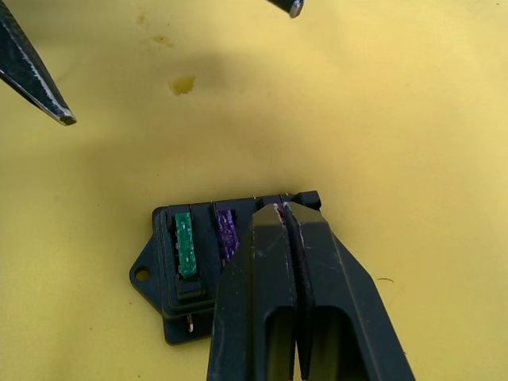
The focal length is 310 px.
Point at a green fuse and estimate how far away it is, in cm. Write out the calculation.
Location: (184, 224)
Opposite edges: (183, 213), (188, 276)
Apparent span = √((188 - 183)² + (276 - 213)²) = 63 px
Physical span ≈ 2.2 cm
Distance = focal length × physical span / apparent span = 310 × 2.2 / 63 = 10.8 cm
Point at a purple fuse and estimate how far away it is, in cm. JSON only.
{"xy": [228, 237], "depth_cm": 11.3}
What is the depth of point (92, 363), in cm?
9.7
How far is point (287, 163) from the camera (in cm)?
13.4
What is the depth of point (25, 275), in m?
0.104
